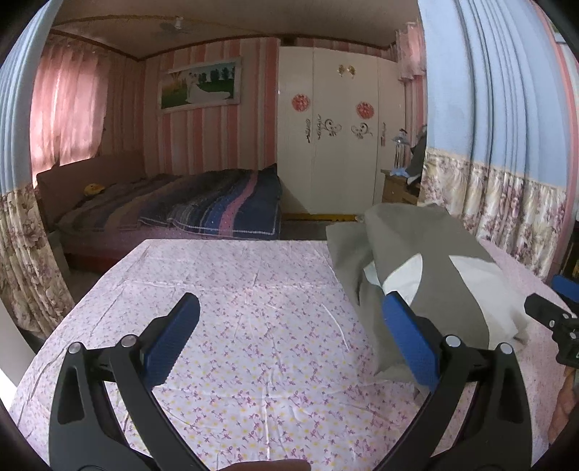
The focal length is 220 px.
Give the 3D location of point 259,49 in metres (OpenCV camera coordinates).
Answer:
(-0.425, -2.570, 2.358)

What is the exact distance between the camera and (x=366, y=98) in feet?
7.237

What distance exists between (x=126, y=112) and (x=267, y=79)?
2224 mm

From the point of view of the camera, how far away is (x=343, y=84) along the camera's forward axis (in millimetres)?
2143

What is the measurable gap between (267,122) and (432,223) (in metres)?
2.938

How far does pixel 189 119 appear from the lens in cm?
274.2

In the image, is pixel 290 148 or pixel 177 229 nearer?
pixel 177 229

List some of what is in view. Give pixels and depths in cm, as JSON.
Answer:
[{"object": "table", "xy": [235, 290], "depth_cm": 34.3}, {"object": "bed", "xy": [181, 207], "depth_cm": 135.5}, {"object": "white wardrobe", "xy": [333, 138], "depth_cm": 238.5}]

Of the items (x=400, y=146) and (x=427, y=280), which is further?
(x=400, y=146)

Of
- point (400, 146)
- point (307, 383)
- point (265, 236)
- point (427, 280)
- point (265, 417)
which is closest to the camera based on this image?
point (265, 417)

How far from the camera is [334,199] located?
2.667m

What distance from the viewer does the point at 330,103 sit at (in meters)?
2.230

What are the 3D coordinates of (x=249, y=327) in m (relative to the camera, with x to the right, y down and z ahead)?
(-0.052, 0.125, 0.270)

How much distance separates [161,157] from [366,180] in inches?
118.41

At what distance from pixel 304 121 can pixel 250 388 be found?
255.8 cm

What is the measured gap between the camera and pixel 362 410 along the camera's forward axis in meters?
0.158

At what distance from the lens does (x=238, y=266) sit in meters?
0.408

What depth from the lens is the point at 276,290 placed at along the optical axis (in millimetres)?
344
